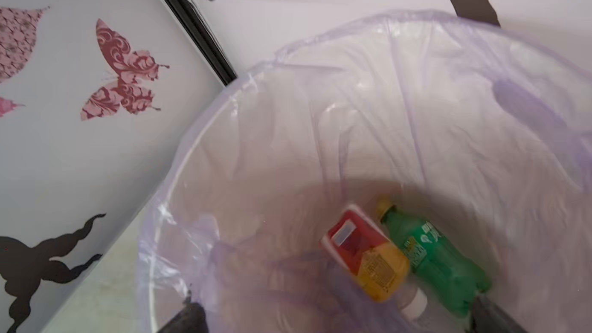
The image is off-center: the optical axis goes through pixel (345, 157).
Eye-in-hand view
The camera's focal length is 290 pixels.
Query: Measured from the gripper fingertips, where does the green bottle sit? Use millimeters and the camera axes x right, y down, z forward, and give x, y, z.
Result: (125, 77, 235)
